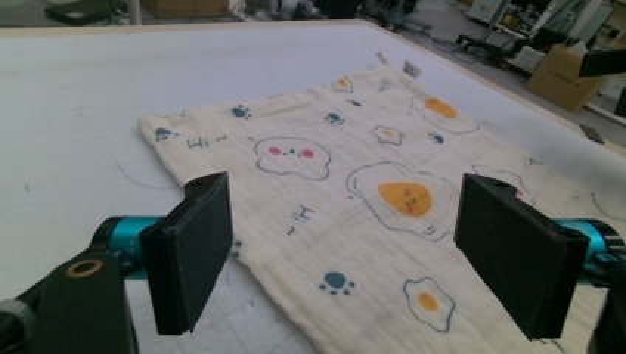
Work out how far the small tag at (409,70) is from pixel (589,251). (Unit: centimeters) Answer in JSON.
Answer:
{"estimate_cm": 39.4}
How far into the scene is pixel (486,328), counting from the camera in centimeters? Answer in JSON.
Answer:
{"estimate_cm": 16.5}
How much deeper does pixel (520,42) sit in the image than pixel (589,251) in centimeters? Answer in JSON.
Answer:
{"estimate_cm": 300.2}
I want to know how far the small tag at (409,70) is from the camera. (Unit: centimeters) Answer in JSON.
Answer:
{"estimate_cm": 42.4}
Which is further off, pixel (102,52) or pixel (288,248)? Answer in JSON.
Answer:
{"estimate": "pixel (102,52)"}
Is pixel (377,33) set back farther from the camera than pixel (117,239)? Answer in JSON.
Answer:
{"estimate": true}
